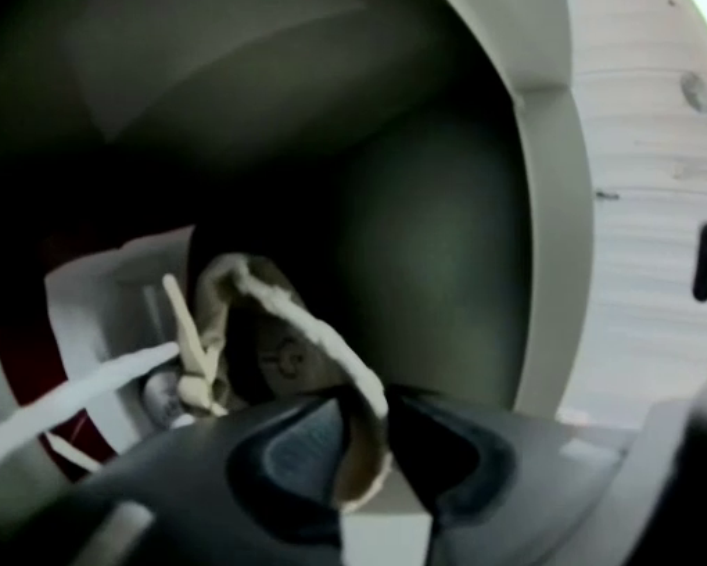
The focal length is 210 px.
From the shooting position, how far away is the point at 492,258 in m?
0.077

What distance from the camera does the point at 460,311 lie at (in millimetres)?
97

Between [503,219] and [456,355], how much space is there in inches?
3.00

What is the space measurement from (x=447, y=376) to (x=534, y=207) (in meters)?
0.104

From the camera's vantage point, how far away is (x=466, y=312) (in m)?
0.094

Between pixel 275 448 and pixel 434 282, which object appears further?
pixel 434 282

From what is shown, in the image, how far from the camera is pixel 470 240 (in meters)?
0.084

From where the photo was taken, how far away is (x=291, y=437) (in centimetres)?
5.8

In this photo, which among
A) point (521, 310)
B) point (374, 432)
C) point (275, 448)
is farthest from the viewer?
point (374, 432)

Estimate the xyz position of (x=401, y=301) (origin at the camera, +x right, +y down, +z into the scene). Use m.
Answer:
(0.030, 0.012, 0.130)

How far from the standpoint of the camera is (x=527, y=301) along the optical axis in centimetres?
7.0

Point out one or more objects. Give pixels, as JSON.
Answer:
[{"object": "bag", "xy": [272, 353]}]

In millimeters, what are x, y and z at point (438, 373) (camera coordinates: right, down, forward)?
(54, 59, 120)

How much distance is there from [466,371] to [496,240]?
0.241 feet

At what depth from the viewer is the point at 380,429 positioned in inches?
3.62

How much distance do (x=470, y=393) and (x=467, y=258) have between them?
0.262ft

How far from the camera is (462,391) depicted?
0.108m
